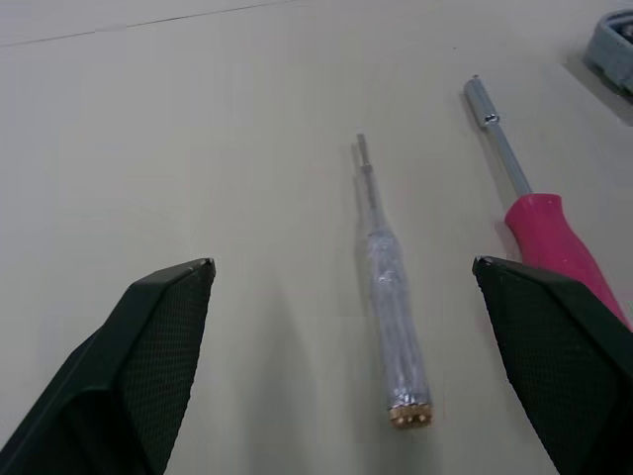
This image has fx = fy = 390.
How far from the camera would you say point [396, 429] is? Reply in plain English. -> From the viewpoint of this photo, point [396, 429] is 4.8 inches away.
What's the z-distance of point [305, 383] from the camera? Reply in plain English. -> The z-distance from the camera to point [305, 383] is 5.2 inches.
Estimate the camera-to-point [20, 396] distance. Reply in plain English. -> In this image, the depth of point [20, 396] is roughly 5.2 inches.
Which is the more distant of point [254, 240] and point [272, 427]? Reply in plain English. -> Of the two, point [254, 240] and point [272, 427], the farther is point [254, 240].
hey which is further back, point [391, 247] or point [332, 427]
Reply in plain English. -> Measured from the camera, the farther of point [391, 247] and point [332, 427] is point [391, 247].
